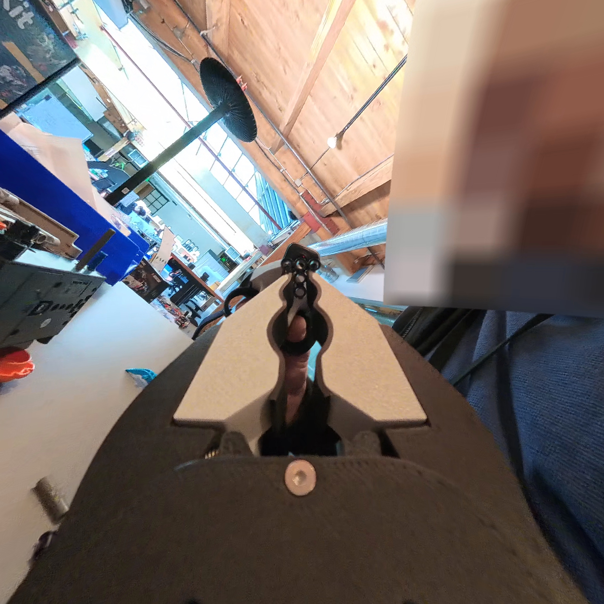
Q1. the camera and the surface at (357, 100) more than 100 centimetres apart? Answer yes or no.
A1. Yes

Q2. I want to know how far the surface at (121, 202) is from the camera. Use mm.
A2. 4764 millimetres

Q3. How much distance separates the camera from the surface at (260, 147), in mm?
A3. 3996 millimetres

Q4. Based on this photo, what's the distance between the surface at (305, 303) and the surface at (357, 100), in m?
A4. 3.204 metres

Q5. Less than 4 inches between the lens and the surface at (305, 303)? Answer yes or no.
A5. No

